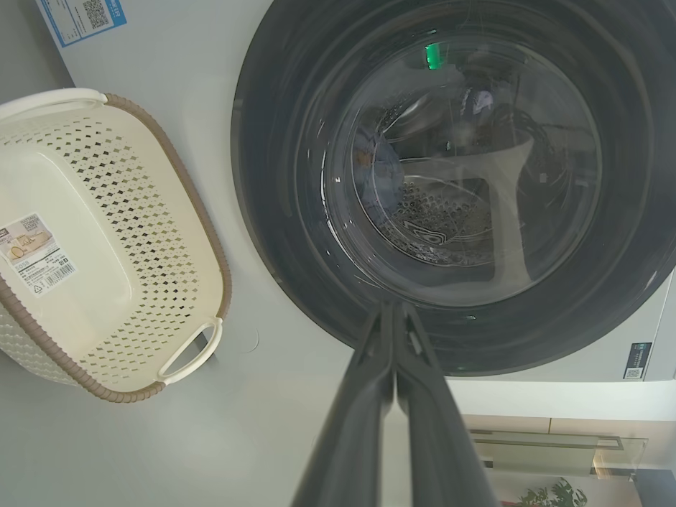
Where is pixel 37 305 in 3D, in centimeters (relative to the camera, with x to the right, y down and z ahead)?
(-31.1, 5.4, 39.3)

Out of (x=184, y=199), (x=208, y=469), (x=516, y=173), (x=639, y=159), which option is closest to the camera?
(x=639, y=159)

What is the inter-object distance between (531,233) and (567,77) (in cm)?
15.5

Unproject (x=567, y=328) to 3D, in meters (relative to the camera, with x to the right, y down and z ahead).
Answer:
(0.243, 0.081, 0.344)

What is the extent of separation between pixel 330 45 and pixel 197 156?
0.658ft

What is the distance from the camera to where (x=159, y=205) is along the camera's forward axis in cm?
44.6

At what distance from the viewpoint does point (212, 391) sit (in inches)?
24.84

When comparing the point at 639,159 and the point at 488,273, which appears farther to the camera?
the point at 488,273

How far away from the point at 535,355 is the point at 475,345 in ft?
0.210

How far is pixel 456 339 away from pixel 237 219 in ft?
0.978

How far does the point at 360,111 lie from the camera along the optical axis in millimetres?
344

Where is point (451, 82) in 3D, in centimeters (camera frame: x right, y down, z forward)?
(10.8, -16.4, 32.0)

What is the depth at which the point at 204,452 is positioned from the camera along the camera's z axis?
603mm

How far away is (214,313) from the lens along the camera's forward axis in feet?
1.490

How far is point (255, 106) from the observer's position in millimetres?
328

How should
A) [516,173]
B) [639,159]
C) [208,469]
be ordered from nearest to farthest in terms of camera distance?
1. [639,159]
2. [516,173]
3. [208,469]

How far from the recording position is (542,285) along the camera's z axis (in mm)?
356

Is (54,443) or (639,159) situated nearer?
(639,159)

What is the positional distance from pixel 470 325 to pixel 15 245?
48.6 centimetres

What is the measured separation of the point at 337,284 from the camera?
16.23 inches

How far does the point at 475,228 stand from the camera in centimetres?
37.8

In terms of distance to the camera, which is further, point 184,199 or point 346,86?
point 184,199

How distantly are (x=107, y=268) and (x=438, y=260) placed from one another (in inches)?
16.04
